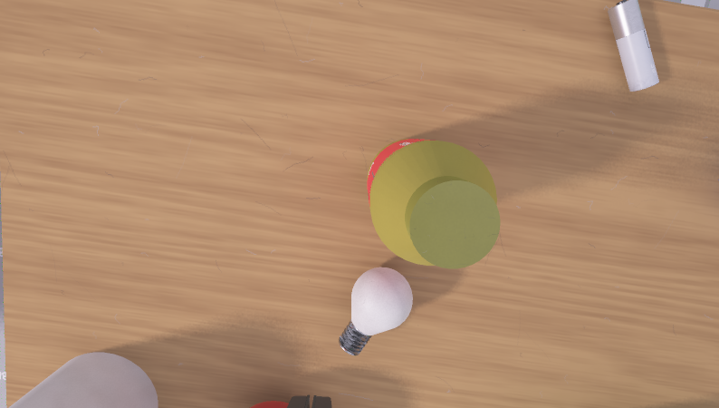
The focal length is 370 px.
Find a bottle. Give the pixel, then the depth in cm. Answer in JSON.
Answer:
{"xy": [433, 205], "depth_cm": 12.0}

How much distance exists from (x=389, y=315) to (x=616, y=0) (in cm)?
22.8

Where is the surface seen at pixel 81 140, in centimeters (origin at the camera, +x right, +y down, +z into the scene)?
(-17.4, -3.9, 23.2)

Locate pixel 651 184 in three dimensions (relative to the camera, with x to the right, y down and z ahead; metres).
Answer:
(0.189, -0.013, 0.236)

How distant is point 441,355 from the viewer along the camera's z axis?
25.9 centimetres

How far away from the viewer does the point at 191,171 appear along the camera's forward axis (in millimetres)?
235

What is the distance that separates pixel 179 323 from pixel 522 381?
9.61 inches

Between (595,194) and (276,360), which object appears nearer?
(595,194)

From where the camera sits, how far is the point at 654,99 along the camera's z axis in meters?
0.227

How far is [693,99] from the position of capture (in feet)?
0.743

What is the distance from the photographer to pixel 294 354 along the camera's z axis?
0.850ft

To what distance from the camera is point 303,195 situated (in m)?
0.238

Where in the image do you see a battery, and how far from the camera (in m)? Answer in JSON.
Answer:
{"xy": [633, 44], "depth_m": 0.208}

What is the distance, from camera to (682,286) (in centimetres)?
24.9

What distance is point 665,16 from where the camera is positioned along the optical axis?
0.714 ft

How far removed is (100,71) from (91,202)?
82 mm

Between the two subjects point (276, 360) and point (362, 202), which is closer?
point (362, 202)

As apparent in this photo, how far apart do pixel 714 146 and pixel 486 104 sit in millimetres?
148

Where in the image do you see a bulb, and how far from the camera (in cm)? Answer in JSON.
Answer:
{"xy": [376, 307], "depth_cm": 21.2}
